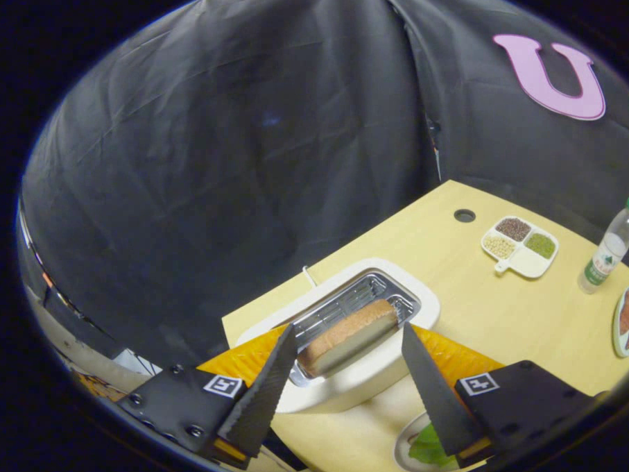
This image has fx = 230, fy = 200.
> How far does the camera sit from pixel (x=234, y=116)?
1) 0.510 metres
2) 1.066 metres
1)
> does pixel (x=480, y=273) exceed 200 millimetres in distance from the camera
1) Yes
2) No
1)
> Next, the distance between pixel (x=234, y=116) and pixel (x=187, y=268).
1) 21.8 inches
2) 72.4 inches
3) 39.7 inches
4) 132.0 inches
1)
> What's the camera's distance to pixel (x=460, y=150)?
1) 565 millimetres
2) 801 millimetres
1)
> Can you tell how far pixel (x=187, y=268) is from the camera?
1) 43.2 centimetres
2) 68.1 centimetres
2)
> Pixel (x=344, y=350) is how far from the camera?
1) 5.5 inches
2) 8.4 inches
1)
